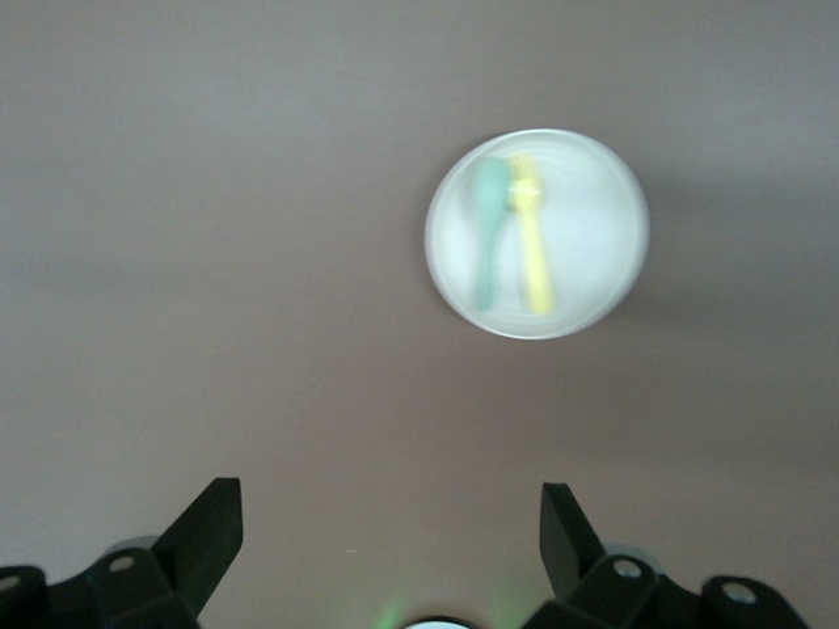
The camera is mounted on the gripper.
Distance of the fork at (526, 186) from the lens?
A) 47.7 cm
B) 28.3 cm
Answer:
A
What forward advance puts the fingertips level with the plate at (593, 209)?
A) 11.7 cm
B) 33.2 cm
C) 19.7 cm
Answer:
B
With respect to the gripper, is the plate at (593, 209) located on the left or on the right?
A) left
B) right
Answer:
B
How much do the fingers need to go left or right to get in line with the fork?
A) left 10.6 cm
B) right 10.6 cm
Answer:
B
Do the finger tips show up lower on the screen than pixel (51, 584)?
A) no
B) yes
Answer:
A
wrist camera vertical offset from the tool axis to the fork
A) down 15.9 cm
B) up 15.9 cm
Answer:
B
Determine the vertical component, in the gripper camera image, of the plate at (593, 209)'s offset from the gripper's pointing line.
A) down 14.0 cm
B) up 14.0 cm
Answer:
B
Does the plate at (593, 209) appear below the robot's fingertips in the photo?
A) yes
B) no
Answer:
B
